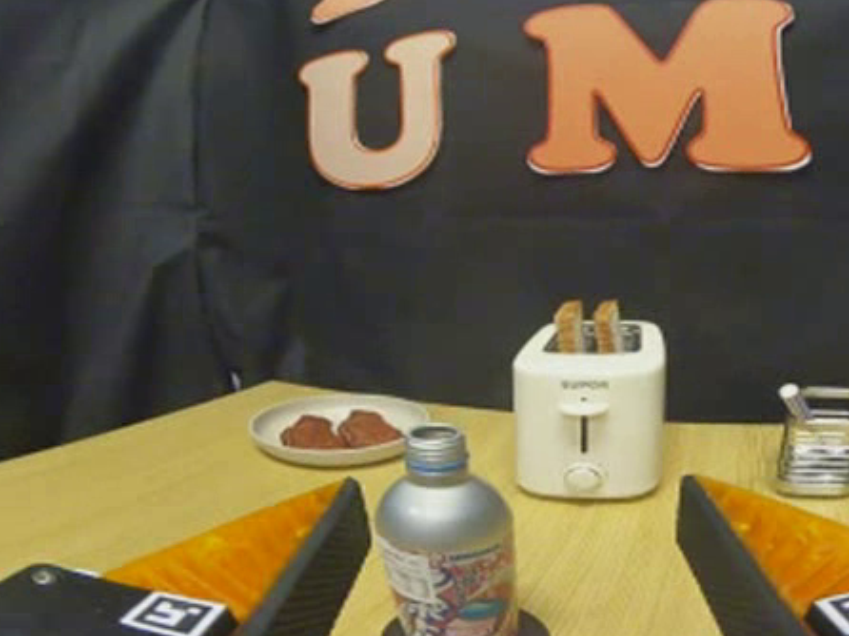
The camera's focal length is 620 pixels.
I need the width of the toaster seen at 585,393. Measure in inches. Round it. Approximately 5 in.
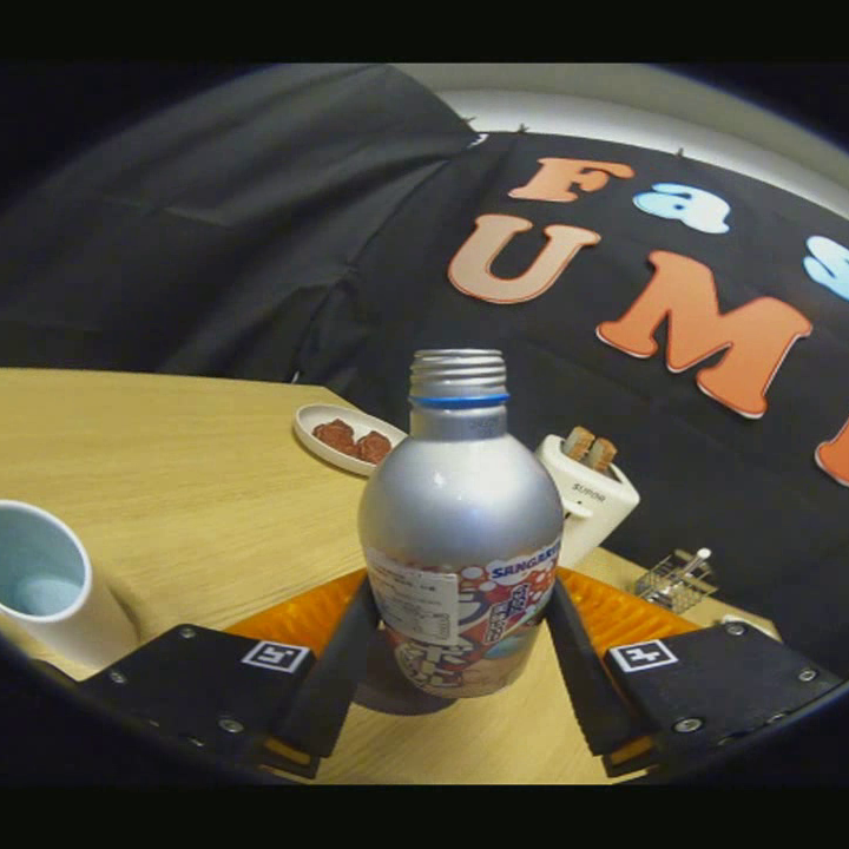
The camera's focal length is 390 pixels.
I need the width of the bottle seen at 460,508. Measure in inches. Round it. Approximately 2 in.
